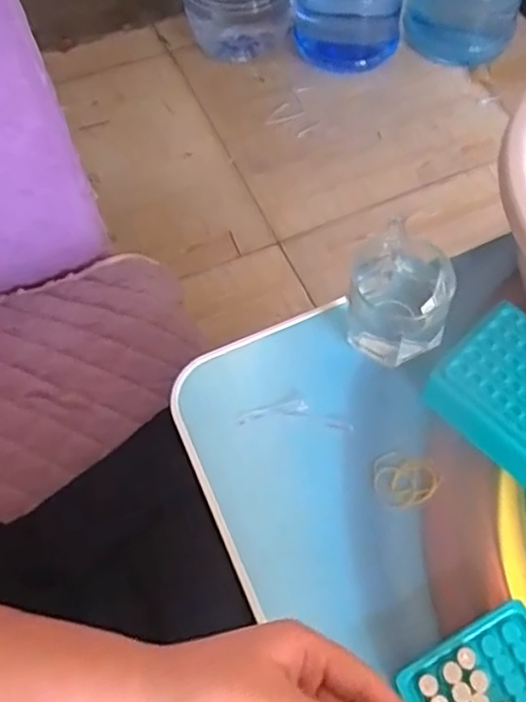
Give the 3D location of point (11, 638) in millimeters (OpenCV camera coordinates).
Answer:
(-124, 142, 358)

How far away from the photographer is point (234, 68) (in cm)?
144.3

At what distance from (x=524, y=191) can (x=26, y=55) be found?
0.41 metres

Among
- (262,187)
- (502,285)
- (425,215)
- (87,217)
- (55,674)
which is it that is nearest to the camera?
(55,674)

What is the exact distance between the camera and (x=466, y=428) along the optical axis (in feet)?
1.55

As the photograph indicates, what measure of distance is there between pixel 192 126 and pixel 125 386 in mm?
946

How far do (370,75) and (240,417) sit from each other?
1176 mm

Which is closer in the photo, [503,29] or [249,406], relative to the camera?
[249,406]

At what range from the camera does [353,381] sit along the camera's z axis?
1.714ft

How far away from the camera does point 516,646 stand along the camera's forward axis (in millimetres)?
424

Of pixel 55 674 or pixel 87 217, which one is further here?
pixel 87 217

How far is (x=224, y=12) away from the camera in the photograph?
4.692 ft

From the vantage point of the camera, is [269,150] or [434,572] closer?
[434,572]

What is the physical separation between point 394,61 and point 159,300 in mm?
1098

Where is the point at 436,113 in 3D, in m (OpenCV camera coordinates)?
(0.377, -0.517, 1.391)

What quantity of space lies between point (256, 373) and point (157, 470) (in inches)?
4.04

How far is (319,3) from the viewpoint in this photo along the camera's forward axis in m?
1.36

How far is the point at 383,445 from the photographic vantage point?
0.50m

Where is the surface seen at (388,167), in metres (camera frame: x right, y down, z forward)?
(0.262, -0.382, 1.349)

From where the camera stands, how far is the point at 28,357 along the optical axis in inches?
24.81

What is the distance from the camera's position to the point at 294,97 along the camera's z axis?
1.38 metres

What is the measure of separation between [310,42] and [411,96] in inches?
10.27

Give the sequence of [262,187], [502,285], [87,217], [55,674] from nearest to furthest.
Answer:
[55,674]
[502,285]
[87,217]
[262,187]
